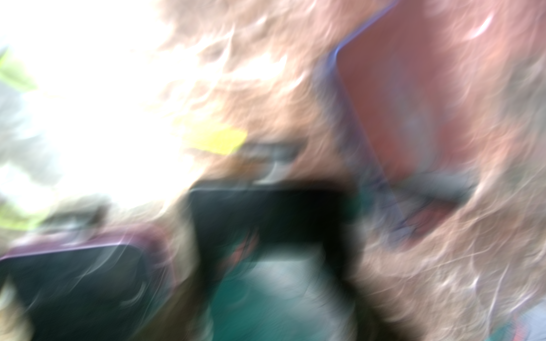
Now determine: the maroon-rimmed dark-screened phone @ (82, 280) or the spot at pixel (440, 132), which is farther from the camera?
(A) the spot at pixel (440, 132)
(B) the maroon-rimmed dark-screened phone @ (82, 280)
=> A
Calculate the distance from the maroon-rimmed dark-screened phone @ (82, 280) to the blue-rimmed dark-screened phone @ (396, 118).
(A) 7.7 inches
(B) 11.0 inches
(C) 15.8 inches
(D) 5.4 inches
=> A
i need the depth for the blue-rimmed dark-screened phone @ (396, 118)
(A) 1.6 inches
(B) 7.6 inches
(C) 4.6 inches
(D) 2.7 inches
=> C
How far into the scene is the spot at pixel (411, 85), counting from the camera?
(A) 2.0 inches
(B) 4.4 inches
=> B
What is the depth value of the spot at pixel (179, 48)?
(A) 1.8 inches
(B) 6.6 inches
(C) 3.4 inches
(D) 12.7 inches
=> C
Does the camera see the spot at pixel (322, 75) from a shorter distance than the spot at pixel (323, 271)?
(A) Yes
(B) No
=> B
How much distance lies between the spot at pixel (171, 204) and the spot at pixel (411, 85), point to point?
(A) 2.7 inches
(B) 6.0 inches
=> B
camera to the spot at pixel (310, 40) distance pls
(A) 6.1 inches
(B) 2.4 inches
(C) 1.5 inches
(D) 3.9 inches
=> D
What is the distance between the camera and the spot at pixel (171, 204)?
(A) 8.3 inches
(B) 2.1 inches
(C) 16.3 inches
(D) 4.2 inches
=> D
